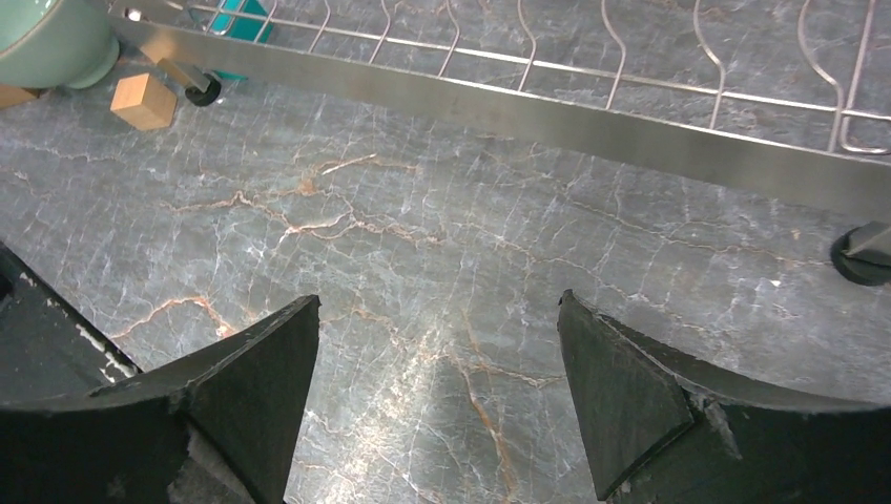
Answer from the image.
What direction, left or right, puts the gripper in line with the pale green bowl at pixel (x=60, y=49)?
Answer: left
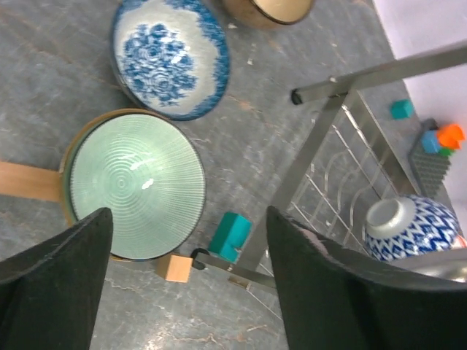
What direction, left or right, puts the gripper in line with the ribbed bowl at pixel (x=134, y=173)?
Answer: left
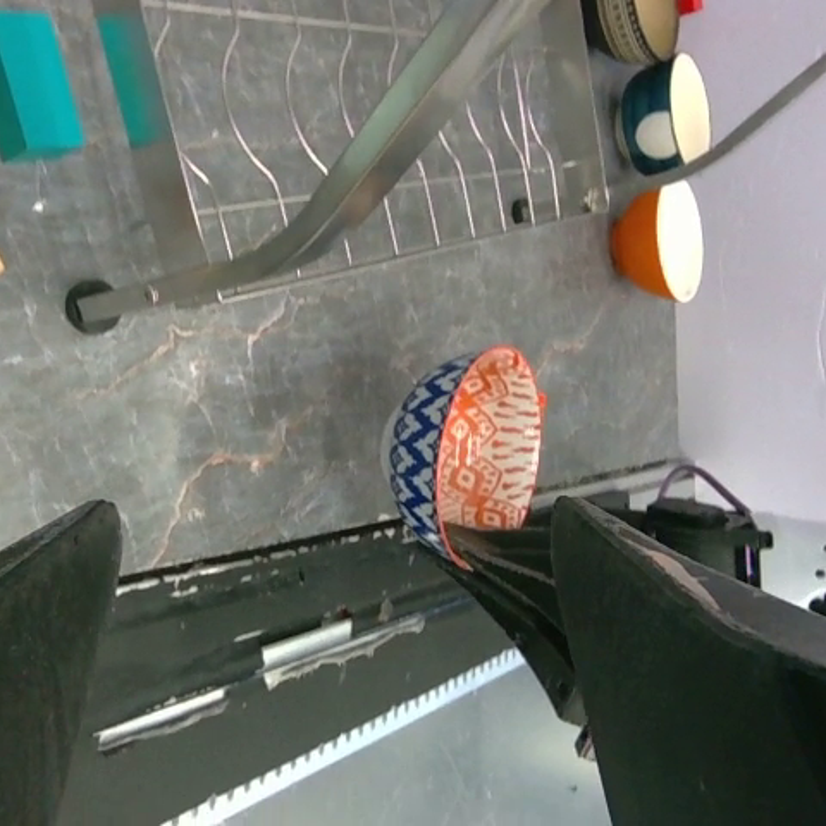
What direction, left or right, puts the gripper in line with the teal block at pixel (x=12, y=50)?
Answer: left
